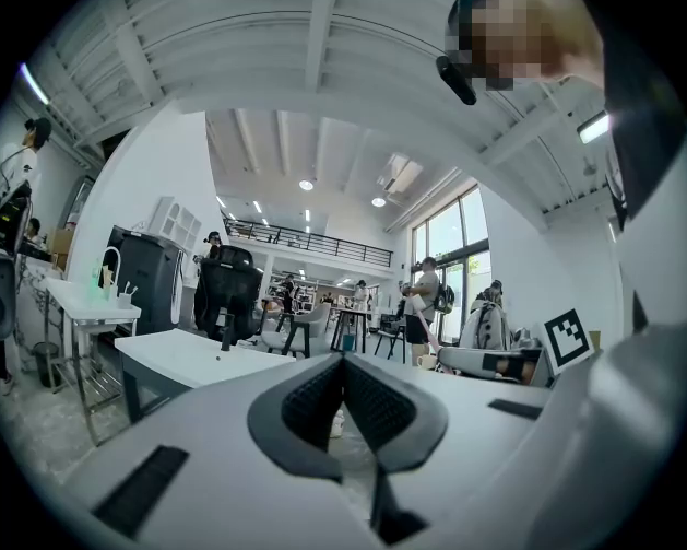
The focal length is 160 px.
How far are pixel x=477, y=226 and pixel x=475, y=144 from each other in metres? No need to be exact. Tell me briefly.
~2.8 metres
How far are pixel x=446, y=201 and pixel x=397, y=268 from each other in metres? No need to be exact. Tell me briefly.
~3.0 metres
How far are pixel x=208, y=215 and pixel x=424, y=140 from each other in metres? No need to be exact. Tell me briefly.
~3.9 metres
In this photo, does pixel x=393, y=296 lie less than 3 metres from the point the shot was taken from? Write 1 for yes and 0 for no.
0
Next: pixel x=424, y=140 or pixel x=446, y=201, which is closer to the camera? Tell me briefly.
That would be pixel x=424, y=140.
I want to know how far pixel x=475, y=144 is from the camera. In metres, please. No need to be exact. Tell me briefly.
Pixel x=475, y=144 sits about 1.3 metres away.
